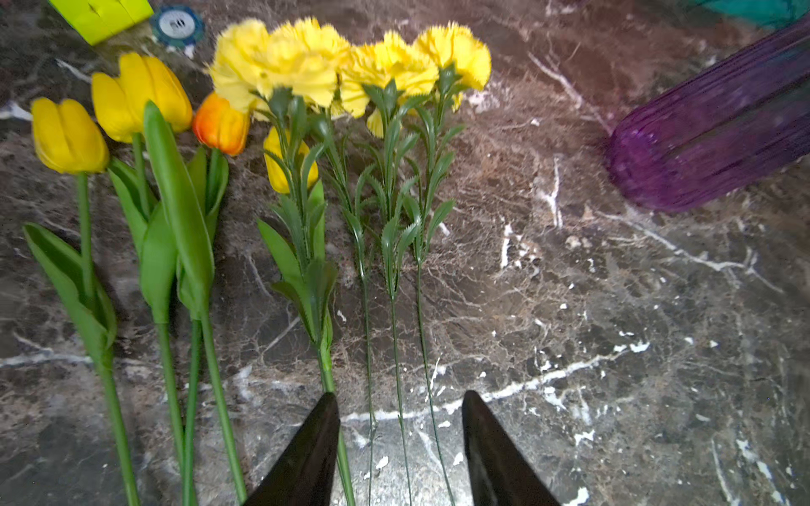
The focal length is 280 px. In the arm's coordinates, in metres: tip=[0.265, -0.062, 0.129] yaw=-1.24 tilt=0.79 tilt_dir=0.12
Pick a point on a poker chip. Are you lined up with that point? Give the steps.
Poker chip: pixel (178, 23)
Going straight down, the gripper lands at: (363, 370)
Offset right in the image ≈ -0.168 m
Offset up in the image ≈ 0.262 m
Image right, in the arm's axes = (cos(yaw), sin(yaw)) = (cos(-1.24), sin(-1.24)) = (0.325, -0.946)
Image up, in the arm's axes = (-sin(yaw), cos(yaw)) = (0.946, 0.325)
Move = offset right * image right + offset up * image up = -0.168 * (0.325, -0.946) + 0.262 * (0.946, 0.325) = (0.193, 0.244) m
Goal = tip + move = (0.265, -0.062) + (0.193, 0.244) = (0.458, 0.182) m
Length of the move = sqrt(0.193^2 + 0.244^2) = 0.311 m
Lined up (within 0.02 m)? 0.311 >= 0.02, so no
